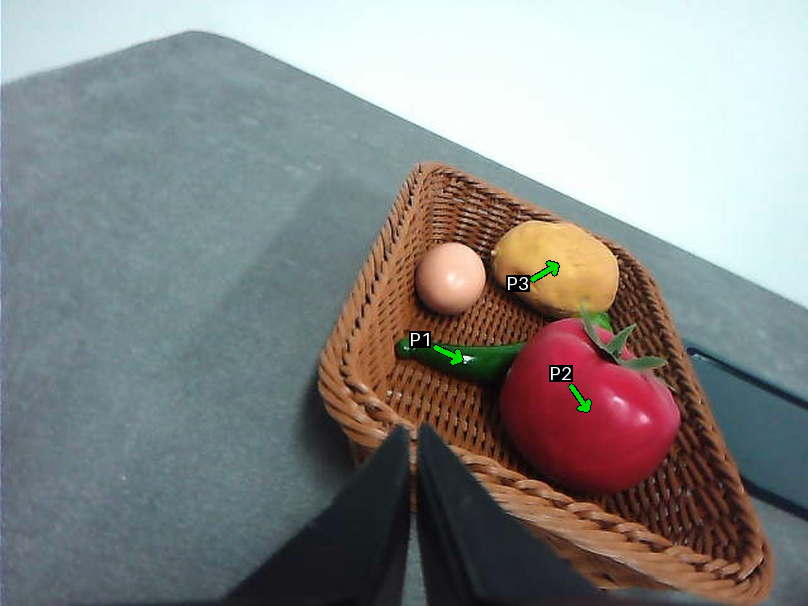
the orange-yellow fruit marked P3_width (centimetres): 8.8
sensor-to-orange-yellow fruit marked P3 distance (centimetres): 38.3
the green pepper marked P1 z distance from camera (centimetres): 31.0
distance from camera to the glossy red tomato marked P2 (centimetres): 24.9
